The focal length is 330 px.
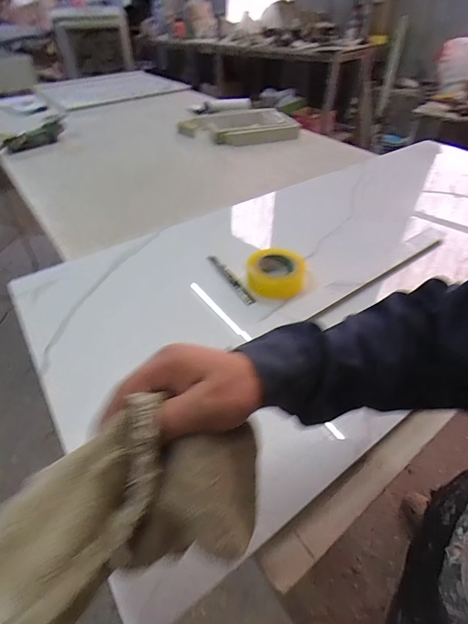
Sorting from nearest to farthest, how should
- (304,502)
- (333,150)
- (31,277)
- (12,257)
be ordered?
(304,502), (31,277), (333,150), (12,257)

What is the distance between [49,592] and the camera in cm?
18.1

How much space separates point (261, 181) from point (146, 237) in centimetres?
76.0

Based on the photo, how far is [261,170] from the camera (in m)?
1.364

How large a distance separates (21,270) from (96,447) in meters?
2.403

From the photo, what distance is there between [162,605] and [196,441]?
0.248m

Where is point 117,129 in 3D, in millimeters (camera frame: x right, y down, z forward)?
(-580, -910, 1638)

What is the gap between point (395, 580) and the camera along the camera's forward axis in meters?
1.078

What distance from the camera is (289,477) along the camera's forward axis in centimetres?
43.9

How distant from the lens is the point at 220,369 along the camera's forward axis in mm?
250

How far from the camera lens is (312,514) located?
1.347ft

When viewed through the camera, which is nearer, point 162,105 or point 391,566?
point 391,566

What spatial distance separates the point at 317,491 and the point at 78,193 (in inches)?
38.39

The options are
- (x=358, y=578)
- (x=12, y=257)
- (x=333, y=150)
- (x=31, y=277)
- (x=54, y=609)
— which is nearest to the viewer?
(x=54, y=609)

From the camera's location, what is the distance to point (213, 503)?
22.5 cm

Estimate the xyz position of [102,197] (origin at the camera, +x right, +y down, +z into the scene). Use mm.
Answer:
(-387, -336, 965)

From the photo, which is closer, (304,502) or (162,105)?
(304,502)

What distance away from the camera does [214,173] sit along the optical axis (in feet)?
4.646

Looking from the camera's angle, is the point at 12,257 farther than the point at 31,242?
Yes

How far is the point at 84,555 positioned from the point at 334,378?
213 millimetres

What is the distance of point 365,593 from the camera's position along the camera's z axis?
1.045 metres

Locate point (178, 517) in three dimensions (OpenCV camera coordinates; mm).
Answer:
(-37, 137, 218)

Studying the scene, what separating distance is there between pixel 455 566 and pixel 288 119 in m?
1.581
